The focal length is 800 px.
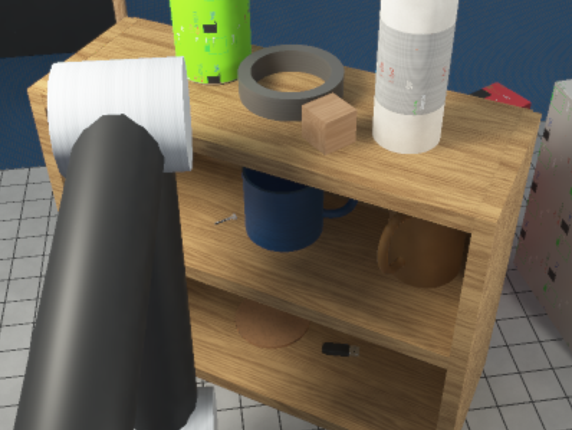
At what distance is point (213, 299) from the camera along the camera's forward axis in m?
1.02

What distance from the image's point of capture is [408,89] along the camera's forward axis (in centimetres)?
64.0

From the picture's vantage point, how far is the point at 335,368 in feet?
3.07

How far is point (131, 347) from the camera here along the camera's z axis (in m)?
0.48

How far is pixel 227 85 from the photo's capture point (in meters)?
0.77

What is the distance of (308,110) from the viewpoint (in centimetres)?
67.5

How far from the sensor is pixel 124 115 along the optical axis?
1.867 feet

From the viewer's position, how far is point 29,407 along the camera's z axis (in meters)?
0.45

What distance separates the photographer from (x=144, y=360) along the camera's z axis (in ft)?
2.23
